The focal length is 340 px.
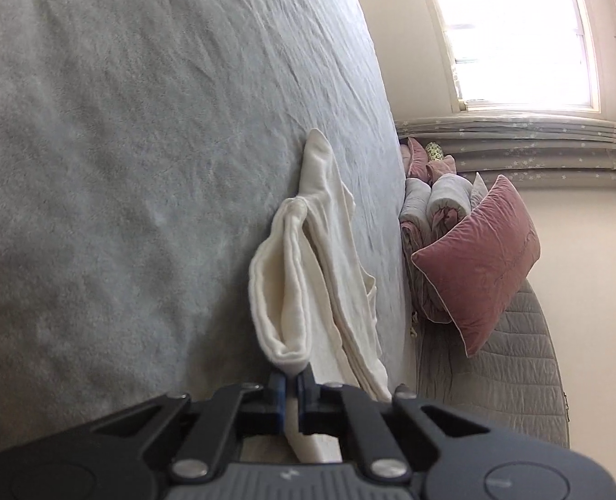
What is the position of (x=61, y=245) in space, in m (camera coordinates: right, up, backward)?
(-0.081, 0.004, -0.091)

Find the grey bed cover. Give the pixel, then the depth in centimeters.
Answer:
[111,151], 11.5 centimeters

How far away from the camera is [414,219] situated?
1189 mm

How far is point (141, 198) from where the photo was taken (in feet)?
0.43

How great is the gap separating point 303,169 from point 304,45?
0.20 m

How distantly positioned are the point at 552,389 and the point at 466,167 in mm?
1855

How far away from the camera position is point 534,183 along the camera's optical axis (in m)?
2.33

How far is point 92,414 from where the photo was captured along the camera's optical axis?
90mm

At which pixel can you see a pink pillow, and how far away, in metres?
(479,260), 1.018 metres

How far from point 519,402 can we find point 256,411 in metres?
1.32

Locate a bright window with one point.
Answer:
(520, 38)

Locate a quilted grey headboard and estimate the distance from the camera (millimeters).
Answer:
(515,378), 1087 millimeters

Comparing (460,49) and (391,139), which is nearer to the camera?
(391,139)

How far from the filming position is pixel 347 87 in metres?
0.59

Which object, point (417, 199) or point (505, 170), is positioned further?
point (505, 170)

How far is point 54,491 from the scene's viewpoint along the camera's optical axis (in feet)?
0.12

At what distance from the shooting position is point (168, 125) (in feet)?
0.49

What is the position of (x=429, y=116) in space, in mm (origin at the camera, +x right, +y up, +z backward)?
(929, 1040, -2360)

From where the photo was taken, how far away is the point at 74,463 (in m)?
0.05

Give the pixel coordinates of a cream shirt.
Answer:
(315, 260)

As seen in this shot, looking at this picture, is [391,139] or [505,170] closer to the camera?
[391,139]

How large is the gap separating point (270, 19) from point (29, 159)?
29.7 centimetres
